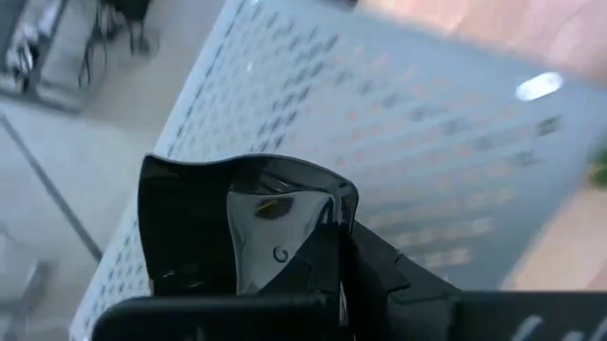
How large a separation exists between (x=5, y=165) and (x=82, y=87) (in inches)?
45.83

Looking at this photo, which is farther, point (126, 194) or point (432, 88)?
point (126, 194)

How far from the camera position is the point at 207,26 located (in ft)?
5.486

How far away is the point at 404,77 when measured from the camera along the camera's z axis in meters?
0.147

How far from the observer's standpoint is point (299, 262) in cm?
7.1

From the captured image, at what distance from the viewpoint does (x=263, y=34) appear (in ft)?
0.615

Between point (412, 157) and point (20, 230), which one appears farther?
point (20, 230)

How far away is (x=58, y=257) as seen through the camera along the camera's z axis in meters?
2.096

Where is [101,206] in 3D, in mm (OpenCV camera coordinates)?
(-1307, 208, 1943)

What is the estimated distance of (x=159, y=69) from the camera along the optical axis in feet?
5.975

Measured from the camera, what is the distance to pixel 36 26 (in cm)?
204.1

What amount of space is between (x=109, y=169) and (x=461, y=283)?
2.248 meters

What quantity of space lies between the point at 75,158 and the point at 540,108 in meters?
2.652

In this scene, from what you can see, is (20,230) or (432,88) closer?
(432,88)

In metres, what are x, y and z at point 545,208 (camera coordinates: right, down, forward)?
(0.092, 0.014, 0.117)

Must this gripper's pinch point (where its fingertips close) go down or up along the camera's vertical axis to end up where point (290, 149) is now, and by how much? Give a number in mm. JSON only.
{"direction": "up", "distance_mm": 33}

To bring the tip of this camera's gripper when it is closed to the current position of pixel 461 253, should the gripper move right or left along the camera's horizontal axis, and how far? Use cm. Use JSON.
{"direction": "right", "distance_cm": 5.5}

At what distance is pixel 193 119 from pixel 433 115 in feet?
0.507

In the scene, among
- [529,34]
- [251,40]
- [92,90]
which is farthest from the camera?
[92,90]

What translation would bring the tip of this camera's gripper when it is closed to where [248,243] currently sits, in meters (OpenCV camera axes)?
(-0.034, 0.010, 0.019)

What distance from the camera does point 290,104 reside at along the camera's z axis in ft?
0.570

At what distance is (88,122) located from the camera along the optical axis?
211.7 centimetres

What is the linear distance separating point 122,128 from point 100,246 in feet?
2.475

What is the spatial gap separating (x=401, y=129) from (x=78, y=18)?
9.521 ft

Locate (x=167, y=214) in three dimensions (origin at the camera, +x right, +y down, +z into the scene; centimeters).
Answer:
(-6.1, 1.8, 13.5)

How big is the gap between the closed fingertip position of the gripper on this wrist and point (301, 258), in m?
0.038

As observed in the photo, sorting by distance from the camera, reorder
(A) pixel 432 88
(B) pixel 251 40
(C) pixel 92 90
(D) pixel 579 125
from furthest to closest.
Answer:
(C) pixel 92 90
(B) pixel 251 40
(A) pixel 432 88
(D) pixel 579 125
